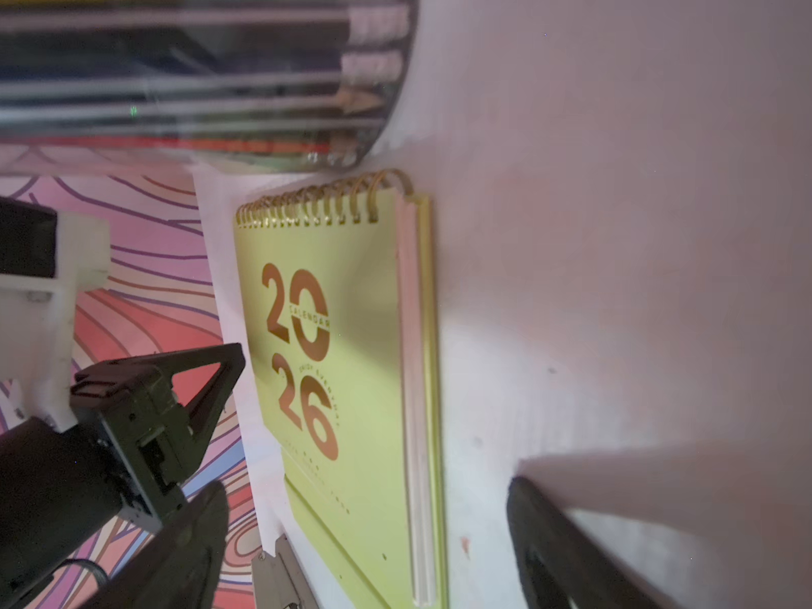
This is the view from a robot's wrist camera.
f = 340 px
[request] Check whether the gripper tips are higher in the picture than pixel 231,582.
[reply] yes
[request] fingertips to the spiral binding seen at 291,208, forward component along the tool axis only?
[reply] 0.083 metres
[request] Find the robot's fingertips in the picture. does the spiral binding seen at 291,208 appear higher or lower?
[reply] higher
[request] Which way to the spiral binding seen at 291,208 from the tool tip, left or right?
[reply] left
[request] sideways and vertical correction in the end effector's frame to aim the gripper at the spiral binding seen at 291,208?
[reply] left: 0.035 metres / up: 0.057 metres
